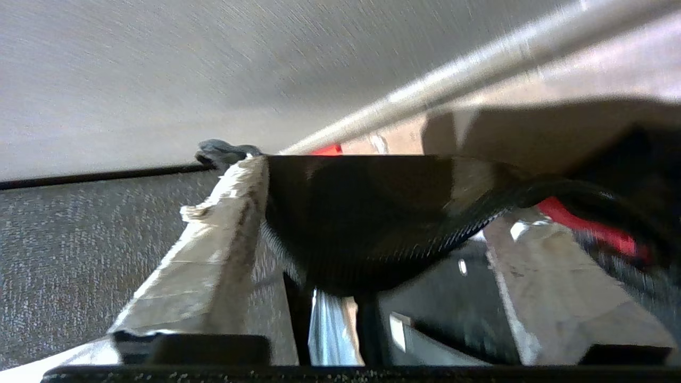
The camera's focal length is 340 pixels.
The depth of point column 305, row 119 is 45.9 cm.
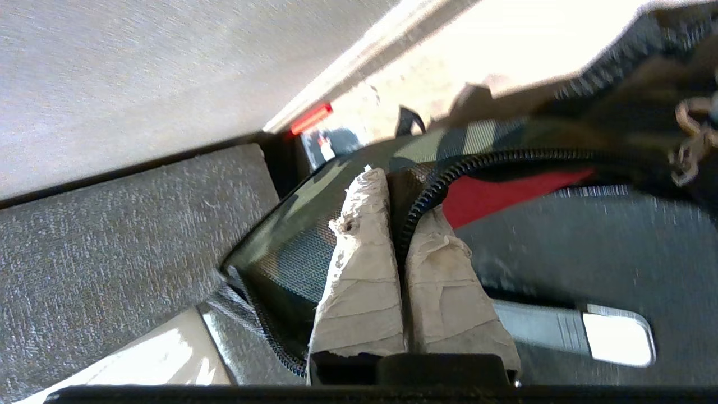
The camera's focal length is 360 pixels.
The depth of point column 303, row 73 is 44.9 cm.
